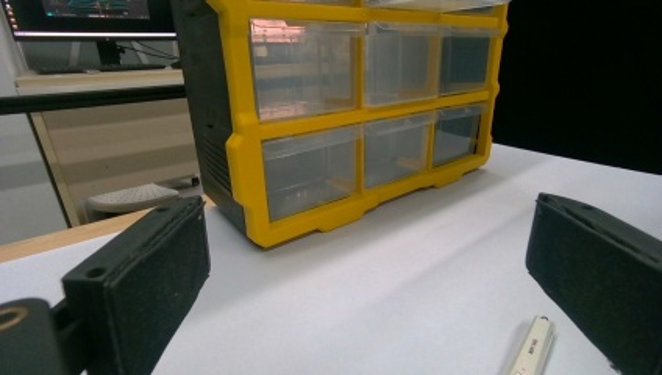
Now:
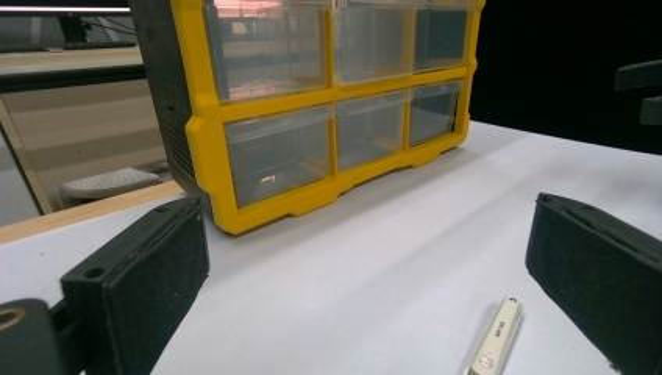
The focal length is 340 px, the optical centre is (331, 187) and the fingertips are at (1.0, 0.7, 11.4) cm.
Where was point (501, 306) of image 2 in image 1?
[533, 324]
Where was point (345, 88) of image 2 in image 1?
[373, 109]
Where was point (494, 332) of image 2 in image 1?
[527, 349]
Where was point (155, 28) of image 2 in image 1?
[201, 53]
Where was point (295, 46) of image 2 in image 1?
[326, 69]
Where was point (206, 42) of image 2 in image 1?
[250, 66]
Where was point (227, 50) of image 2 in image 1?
[259, 72]
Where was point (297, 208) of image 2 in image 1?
[324, 224]
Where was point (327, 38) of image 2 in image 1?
[358, 62]
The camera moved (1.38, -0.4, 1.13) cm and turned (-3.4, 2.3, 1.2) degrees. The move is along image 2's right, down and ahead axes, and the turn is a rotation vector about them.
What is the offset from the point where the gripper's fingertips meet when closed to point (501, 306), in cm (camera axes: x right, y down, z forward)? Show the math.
Same point in image 1: (533, 324)
Lens distortion: small
With the camera's turn undone = (533, 324) rotated by (3.4, -2.3, -1.2) degrees = (513, 294)
Disparity in x = 513 - 501 = 12 px
Pixels from centre = 513 - 331 = 182 px
Depth = (focal length * move right - pixels from centre * move ahead) / disparity = (340 * 1.38 - 182 * 1.13) / 12 = (469.2 - 205.66) / 12 = 263.54 / 12 = 22.0 cm
Right of the camera = (x - centre x) * depth / focal length = (501 - 331) * 22.0 / 340 = 11.0 cm
Down from the camera = (y - centre y) * depth / focal length = (306 - 187) * 22.0 / 340 = 7.7 cm
Offset = (right, down, depth) - fingertips = (11.0, 7.7, 22.0) - (1.0, 0.7, 11.4) = (10.0, 7.0, 10.6) cm
Is that point where the fingertips would close? no
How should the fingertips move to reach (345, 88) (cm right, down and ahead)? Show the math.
Same point in image 1: (373, 109)
Lens distortion: small
With the camera's turn undone = (373, 109) rotated by (3.4, -2.3, -1.2) degrees = (358, 87)
Disparity in x = 358 - 345 = 13 px
Pixels from centre = 358 - 331 = 27 px
Depth = (focal length * move right - pixels from centre * move ahead) / disparity = (340 * 1.38 - 27 * 1.13) / 13 = (469.2 - 30.51) / 13 = 438.69 / 13 = 33.7 cm
Right of the camera = (x - centre x) * depth / focal length = (345 - 331) * 33.7 / 340 = 1.4 cm
Down from the camera = (y - centre y) * depth / focal length = (88 - 187) * 33.7 / 340 = -9.8 cm
Offset = (right, down, depth) - fingertips = (1.4, -9.8, 33.7) - (1.0, 0.7, 11.4) = (0.4, -10.5, 22.3) cm
Is that point where the fingertips would close? no
